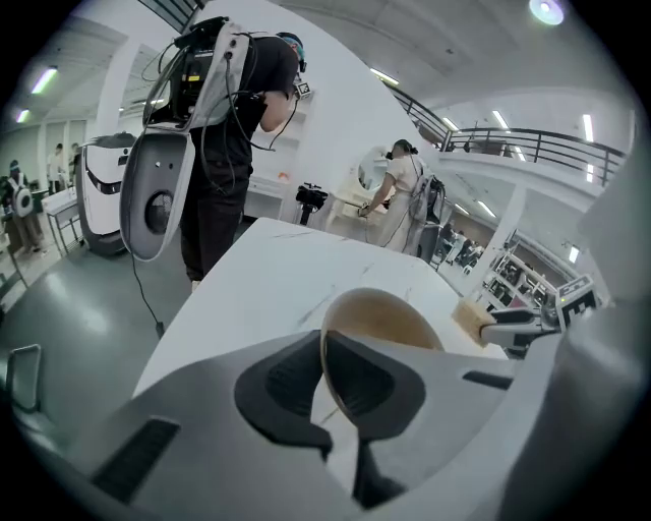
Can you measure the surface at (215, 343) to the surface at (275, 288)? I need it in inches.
around 4.8 inches

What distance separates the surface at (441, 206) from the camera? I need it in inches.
around 40.6 inches

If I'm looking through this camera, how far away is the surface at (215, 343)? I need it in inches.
around 5.4 inches

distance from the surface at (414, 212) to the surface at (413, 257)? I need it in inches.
around 28.0 inches

